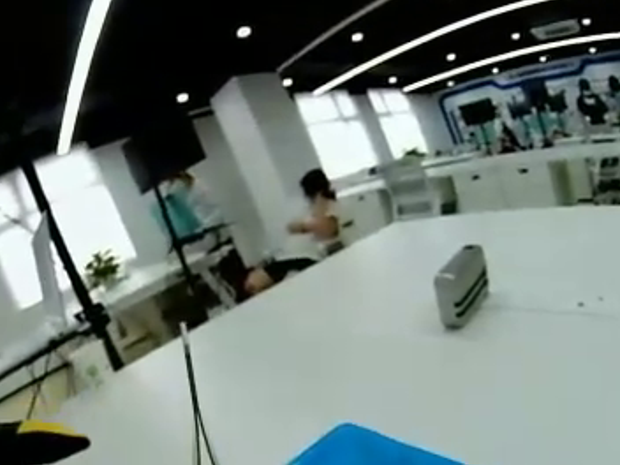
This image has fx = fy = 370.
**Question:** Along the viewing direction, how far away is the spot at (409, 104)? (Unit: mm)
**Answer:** The depth is 6772mm.

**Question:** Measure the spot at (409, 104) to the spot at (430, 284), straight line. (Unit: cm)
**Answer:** Somewhere around 693.7cm.

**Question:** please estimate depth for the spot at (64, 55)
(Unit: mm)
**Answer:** Estimated at 2366mm.

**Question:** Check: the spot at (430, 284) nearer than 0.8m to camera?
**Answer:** yes

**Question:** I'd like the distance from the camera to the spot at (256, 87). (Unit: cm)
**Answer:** Close to 415.5cm.

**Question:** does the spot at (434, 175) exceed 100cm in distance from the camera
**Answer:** yes

